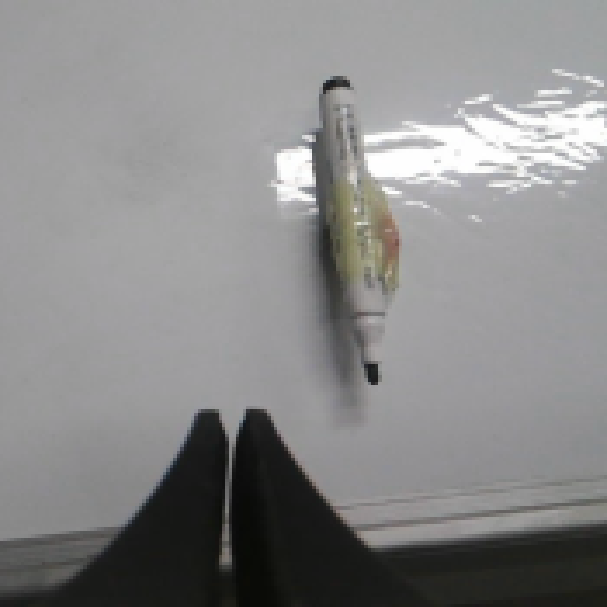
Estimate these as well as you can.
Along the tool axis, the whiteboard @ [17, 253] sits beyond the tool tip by 0.163 metres.
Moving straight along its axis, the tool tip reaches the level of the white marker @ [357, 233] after 0.135 metres.
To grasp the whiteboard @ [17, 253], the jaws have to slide left.
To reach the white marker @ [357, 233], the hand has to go right.
